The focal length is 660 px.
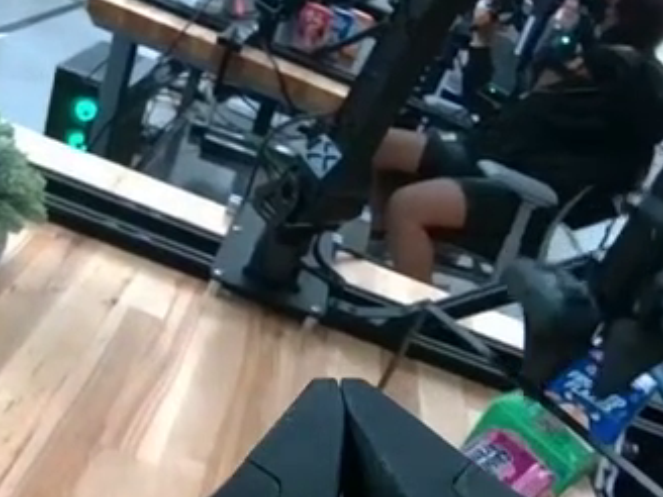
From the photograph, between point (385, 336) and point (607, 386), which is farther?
point (385, 336)

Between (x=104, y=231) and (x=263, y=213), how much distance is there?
17.2cm

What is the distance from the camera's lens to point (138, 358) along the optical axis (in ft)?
1.82

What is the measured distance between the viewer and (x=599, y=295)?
42.4cm

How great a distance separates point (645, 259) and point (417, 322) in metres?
0.34

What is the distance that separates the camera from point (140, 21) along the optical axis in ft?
5.40

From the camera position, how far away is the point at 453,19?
0.55 meters

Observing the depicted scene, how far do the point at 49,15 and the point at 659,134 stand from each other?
3.81 m

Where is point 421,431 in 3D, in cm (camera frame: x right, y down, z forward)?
(1.1, 2.4, 8.4)

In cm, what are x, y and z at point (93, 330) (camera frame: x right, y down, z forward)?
(-21.0, 7.2, 56.1)

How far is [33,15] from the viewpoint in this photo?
13.504 ft

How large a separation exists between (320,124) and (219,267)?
182 mm

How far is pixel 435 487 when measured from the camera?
6.8cm

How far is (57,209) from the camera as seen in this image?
677mm

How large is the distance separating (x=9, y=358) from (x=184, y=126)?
2.33 metres

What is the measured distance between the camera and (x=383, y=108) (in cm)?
59.0

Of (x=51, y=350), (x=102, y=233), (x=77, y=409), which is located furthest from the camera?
(x=102, y=233)

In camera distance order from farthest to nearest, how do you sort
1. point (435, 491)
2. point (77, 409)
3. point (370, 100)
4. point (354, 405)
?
point (370, 100), point (77, 409), point (354, 405), point (435, 491)

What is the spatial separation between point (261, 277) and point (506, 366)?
30.1 cm

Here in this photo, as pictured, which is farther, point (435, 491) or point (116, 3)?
point (116, 3)

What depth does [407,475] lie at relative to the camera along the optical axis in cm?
7.0

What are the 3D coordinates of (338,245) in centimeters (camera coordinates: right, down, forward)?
(0.7, -0.3, 86.4)

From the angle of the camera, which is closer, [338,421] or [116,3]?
[338,421]
